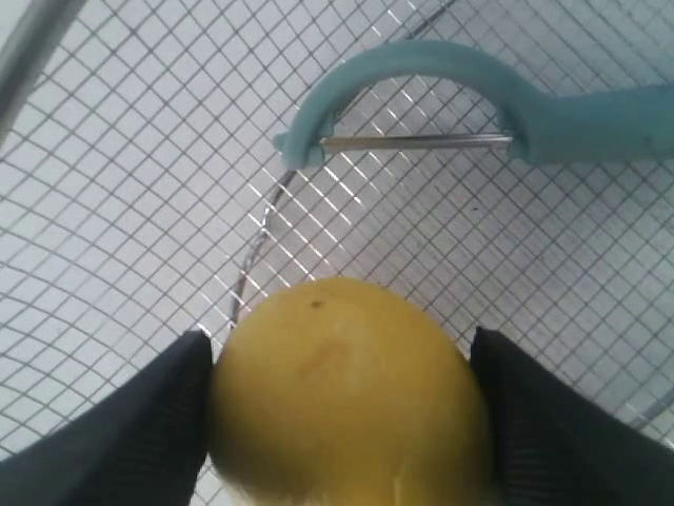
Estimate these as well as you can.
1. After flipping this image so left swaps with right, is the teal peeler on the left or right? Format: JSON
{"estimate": "left"}
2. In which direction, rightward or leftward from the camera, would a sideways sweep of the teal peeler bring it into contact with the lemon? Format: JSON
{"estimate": "leftward"}
